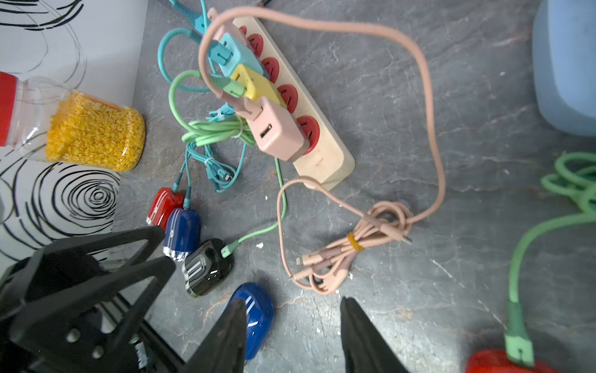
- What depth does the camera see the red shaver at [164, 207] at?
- About 33.8 cm.
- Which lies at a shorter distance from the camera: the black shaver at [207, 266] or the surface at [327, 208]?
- The surface at [327, 208].
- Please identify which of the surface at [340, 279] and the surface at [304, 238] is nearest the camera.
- The surface at [340, 279].
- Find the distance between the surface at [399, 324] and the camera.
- About 17.8 cm.
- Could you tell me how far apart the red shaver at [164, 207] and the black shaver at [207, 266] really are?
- About 13.8 cm.
